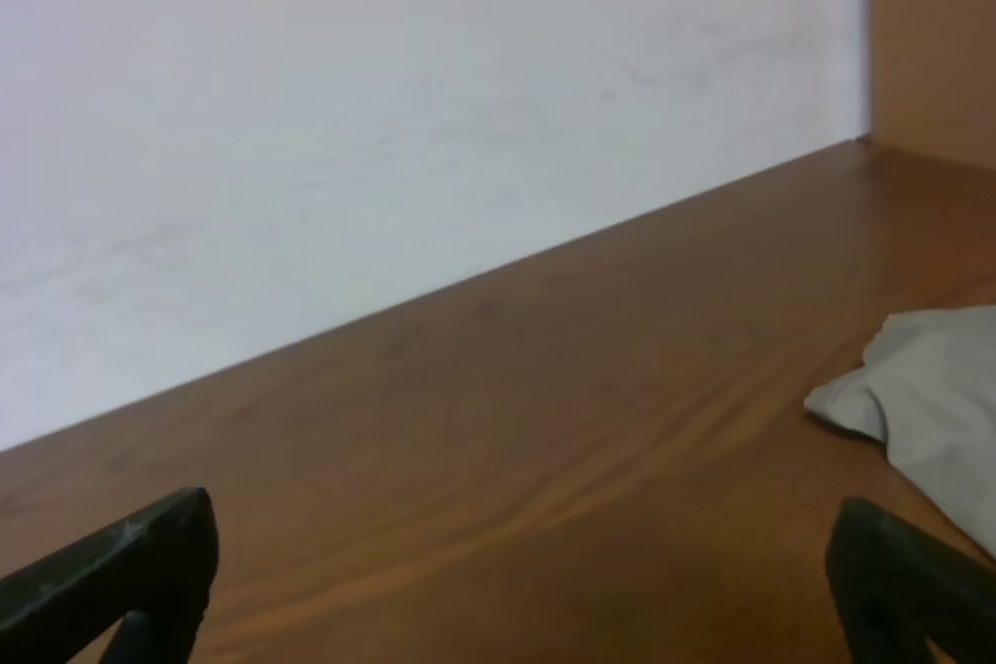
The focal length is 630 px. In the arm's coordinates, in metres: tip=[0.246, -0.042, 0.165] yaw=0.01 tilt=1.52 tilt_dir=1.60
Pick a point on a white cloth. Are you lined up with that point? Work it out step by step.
White cloth: at (995, 392)
Where the gripper would land, going straight down: below the picture
Error right in the picture ≈ 0.181 m
Error up in the picture ≈ 0.173 m
Picture right, in the arm's axes = (cos(yaw), sin(yaw)) = (cos(0.01), sin(0.01)) = (1.000, 0.010)
Picture up, in the arm's axes = (-sin(yaw), cos(yaw)) = (-0.010, 1.000)
Move = error right * picture right + error up * picture up = 0.181 * (1.000, 0.010) + 0.173 * (-0.010, 1.000) = (0.179, 0.175) m
New position = tip + move = (0.246, -0.042) + (0.179, 0.175) = (0.425, 0.133) m
Distance to move = sqrt(0.179^2 + 0.175^2) = 0.250 m
Lined up (within 0.02 m)? 0.250 >= 0.02, so no
